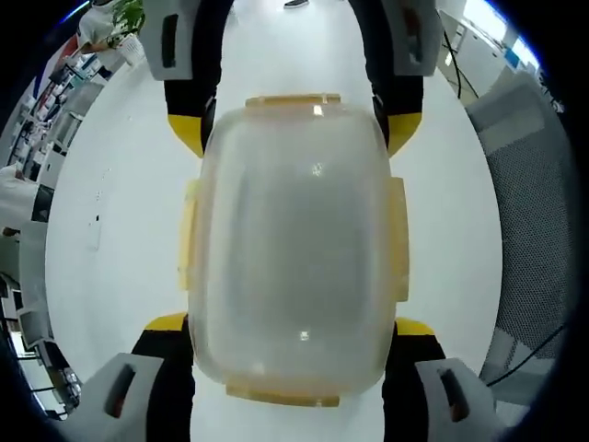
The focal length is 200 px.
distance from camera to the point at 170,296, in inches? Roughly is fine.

7

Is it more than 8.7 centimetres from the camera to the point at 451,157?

yes

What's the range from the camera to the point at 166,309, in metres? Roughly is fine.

0.16

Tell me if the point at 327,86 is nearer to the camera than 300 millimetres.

yes

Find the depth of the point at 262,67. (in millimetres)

211

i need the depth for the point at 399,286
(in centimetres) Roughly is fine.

8

